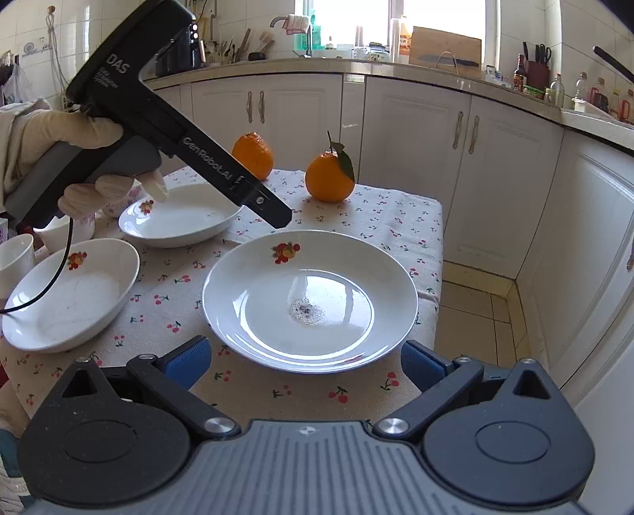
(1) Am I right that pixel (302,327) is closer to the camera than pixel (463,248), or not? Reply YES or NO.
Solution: YES.
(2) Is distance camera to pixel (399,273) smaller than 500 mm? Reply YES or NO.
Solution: YES.
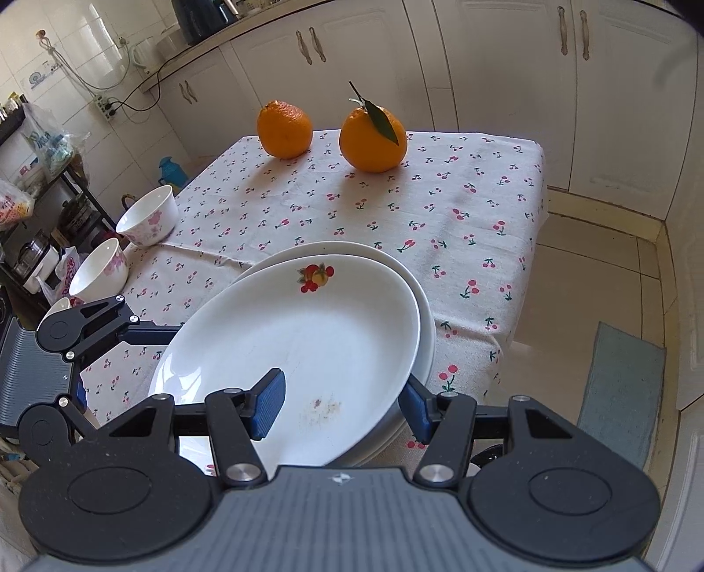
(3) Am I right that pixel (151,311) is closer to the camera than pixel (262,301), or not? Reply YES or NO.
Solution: NO.
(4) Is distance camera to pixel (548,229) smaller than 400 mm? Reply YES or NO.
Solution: NO.
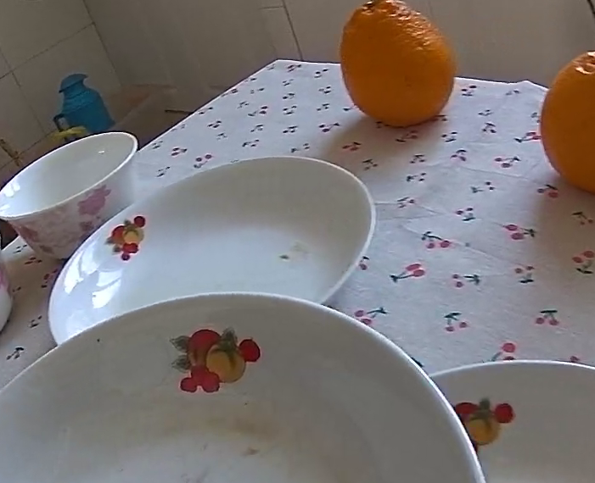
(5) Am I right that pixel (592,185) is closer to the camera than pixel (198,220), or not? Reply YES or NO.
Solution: YES.
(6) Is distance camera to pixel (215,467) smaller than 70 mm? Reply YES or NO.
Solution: NO.
